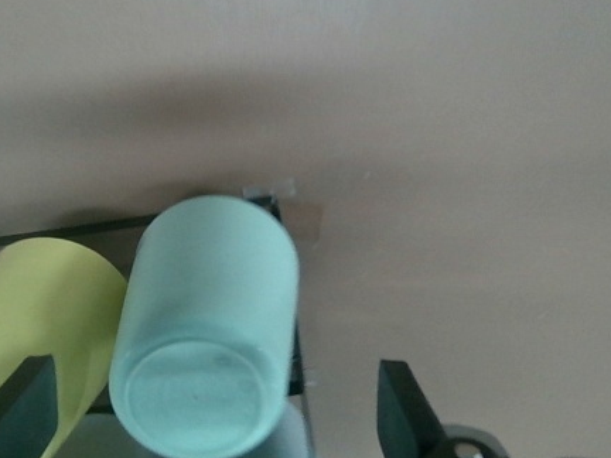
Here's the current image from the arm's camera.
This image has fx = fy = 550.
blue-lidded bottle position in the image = not in this picture
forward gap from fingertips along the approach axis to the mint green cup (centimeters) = 0.6
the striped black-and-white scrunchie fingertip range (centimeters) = not in this picture
